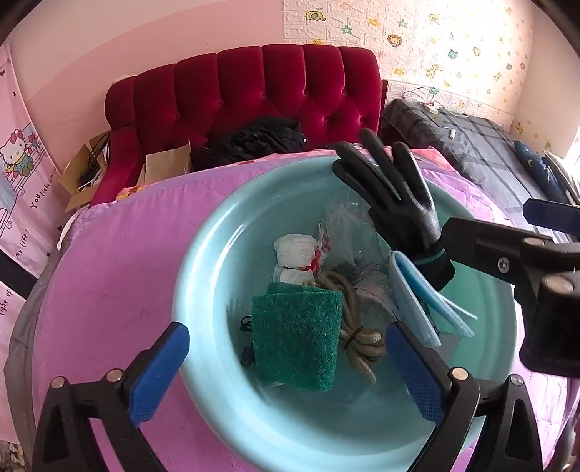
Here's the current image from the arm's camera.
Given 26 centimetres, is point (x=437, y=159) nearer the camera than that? no
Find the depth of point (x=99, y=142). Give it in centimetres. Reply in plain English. Point (x=99, y=142) appears at a camera distance of 82.7 centimetres.
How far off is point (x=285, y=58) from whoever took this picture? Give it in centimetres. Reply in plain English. Point (x=285, y=58) sits 78.6 centimetres from the camera.
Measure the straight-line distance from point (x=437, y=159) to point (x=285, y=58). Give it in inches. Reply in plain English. The estimated distance from point (x=285, y=58) to point (x=437, y=159) is 29.7 inches.
